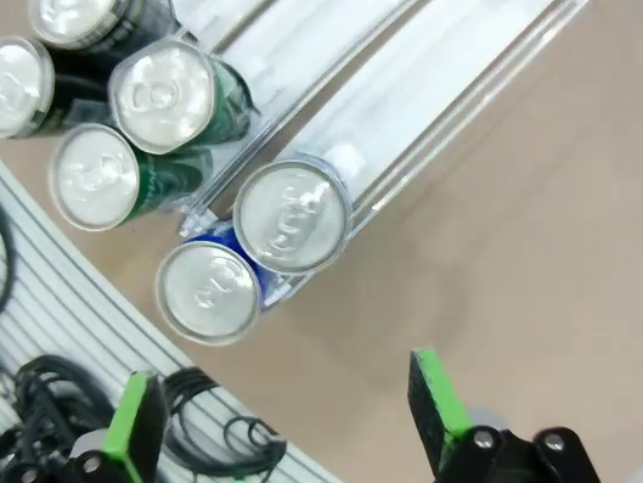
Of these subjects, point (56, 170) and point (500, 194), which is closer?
point (56, 170)

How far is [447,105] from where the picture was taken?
1.021ft

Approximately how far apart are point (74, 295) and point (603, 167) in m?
0.603

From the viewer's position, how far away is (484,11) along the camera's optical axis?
0.294 m

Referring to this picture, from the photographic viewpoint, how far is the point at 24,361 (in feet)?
1.741

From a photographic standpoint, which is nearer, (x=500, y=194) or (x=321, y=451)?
(x=500, y=194)

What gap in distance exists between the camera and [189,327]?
0.205 m

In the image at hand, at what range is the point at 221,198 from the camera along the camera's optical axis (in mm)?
325

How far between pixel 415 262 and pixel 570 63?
21.3 cm

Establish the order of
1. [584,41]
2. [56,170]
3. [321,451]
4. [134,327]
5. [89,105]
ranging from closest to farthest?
[56,170] → [89,105] → [584,41] → [321,451] → [134,327]

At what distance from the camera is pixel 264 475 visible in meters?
0.550

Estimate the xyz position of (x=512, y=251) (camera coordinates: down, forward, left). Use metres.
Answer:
(0.007, 0.337, -0.155)

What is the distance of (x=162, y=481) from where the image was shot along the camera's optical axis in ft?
1.831

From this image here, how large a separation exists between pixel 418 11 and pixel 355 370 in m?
0.291

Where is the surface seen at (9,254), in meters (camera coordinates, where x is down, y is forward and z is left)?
(0.016, 0.490, 0.419)

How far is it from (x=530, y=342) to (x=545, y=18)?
0.906ft

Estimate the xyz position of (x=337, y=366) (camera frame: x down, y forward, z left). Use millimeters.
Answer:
(105, 359, -13)

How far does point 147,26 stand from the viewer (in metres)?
0.208

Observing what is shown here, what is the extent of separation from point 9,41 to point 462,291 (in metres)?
0.356

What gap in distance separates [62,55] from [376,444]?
1.275 feet

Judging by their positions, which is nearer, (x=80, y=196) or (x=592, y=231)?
(x=80, y=196)

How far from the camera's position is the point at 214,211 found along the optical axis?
0.328m

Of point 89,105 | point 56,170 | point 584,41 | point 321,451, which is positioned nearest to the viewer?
point 56,170
